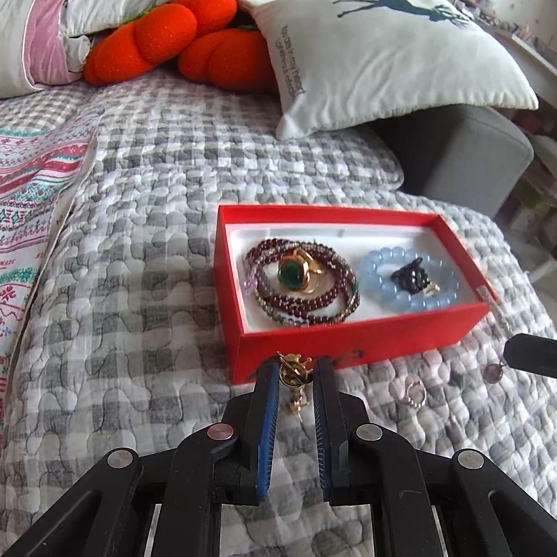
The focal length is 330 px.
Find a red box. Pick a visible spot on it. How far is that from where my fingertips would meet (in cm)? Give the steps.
Where the fingertips would meet: pixel (299, 364), depth: about 13.1 cm
Red box: pixel (368, 340), depth: about 17.9 cm
Forward = object depth - fingertip depth = 17.9 - 13.1 = 4.8 cm
Right of the fingertips: about 3.9 cm
Down from the fingertips: about 0.0 cm
Distance = sqrt(forward^2 + right^2 + down^2) = sqrt(4.8^2 + 3.9^2 + 0.0^2) = 6.2 cm
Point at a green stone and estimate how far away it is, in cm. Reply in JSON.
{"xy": [290, 276], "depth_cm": 18.5}
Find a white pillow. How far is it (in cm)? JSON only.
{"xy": [368, 53], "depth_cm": 35.0}
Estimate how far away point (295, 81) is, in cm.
38.3
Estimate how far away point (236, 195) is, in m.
0.293
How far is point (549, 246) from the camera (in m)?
1.031
